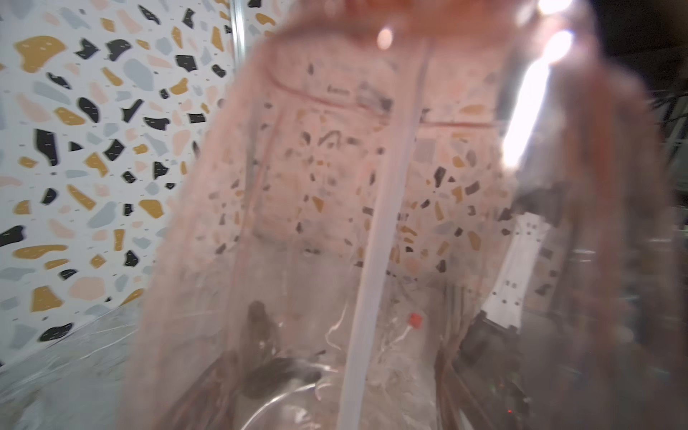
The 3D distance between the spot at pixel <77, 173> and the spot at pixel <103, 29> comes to 27.1 cm.
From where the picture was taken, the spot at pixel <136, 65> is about 53.4 cm away.
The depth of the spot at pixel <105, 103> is 49.5 cm.
